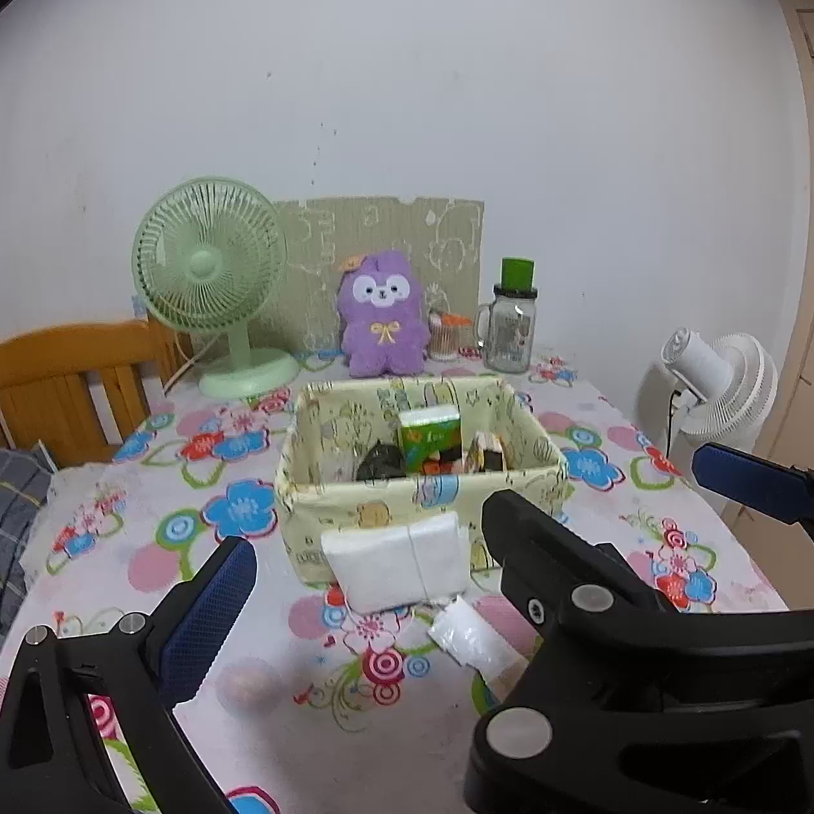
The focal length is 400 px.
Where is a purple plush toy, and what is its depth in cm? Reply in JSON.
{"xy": [384, 316], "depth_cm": 59.7}
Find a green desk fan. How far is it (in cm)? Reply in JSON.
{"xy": [213, 281], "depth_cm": 43.0}
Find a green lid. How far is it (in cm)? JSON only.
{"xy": [517, 274], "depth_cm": 57.3}
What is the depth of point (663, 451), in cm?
81.3
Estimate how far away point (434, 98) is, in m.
0.517
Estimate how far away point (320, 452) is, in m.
0.369
